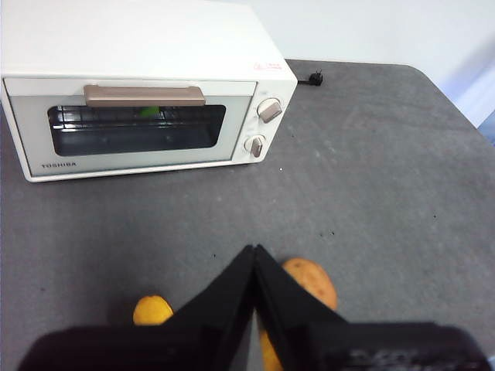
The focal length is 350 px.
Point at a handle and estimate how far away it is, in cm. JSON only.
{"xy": [98, 96], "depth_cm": 38.2}
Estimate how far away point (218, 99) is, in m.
0.475
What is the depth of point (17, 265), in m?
0.433
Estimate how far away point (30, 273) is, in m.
0.431
